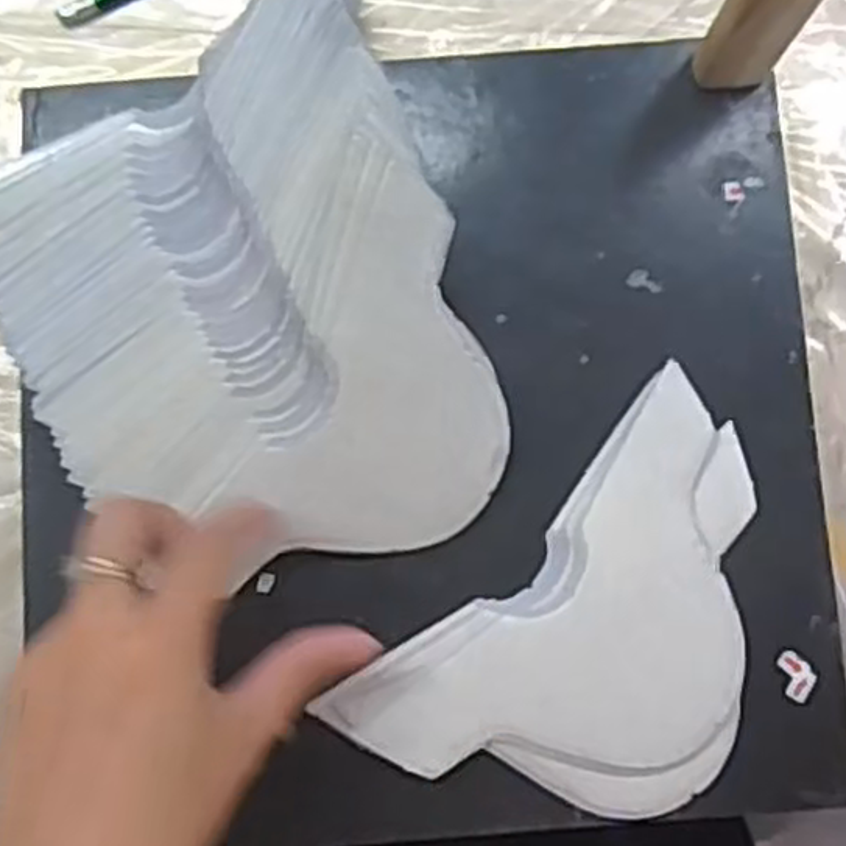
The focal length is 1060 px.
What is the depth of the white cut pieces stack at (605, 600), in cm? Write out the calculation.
Endpoints: (381, 759), (732, 421)
Physical span ≈ 17.9 cm
Span in pixels = √((732 − 381)² + (759 − 421)²) = 487 px
Depth = focal length × physical span ÷ span in pixels = 1060 × 17.9 ÷ 487 = 39.0 cm
